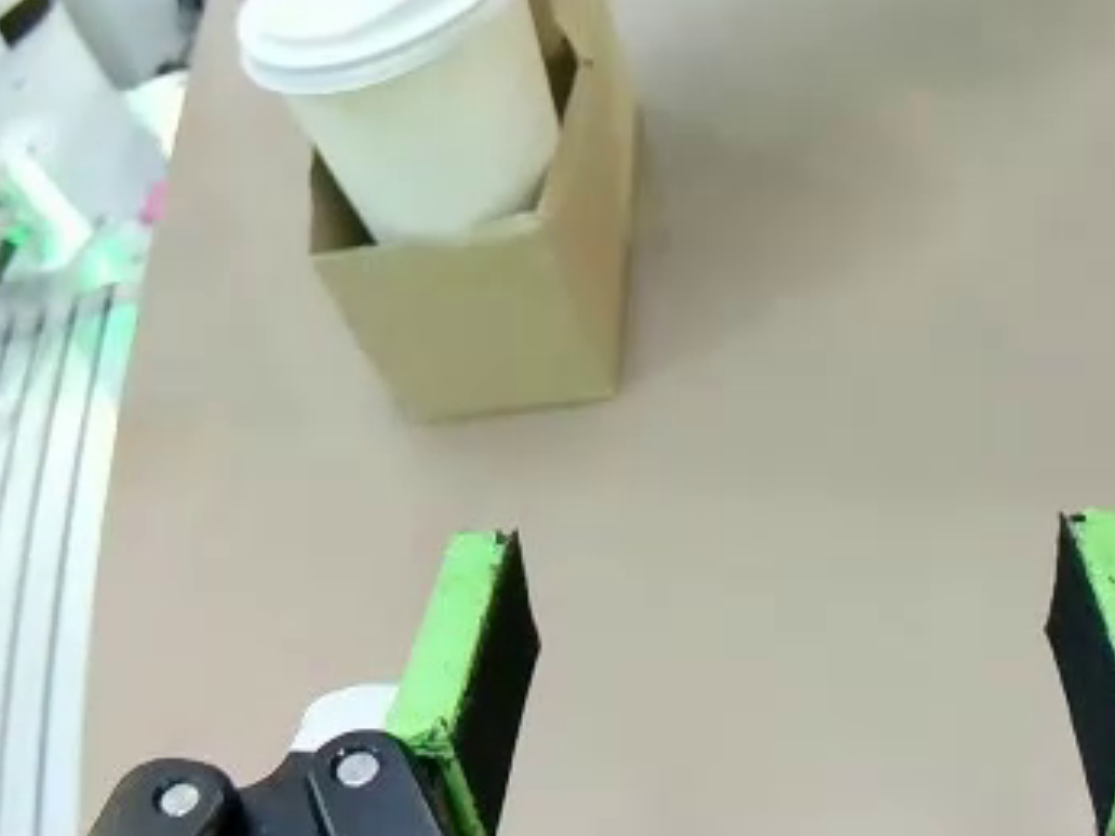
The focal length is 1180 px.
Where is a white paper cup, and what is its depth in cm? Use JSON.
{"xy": [387, 21], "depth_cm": 31.4}
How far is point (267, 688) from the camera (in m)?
0.362
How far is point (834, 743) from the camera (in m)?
0.321
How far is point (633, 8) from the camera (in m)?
0.593
